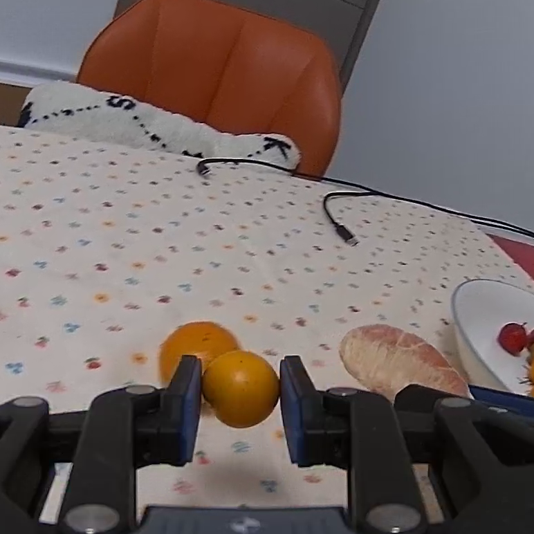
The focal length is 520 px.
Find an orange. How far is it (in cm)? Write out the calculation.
Position in the image: (238, 382)
Opposite edges: (212, 406), (272, 369)
Size in pixels = √((272 − 212)² + (406 − 369)²) = 70 px
Physical size ≈ 2.1 cm
Distance from the camera = focal length × physical size / size in pixels = 520 × 2.1 / 70 = 15.6 cm
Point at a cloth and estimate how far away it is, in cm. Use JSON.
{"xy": [61, 107], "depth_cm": 77.8}
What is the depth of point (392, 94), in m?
1.590
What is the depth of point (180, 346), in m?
0.224
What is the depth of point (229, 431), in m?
0.224
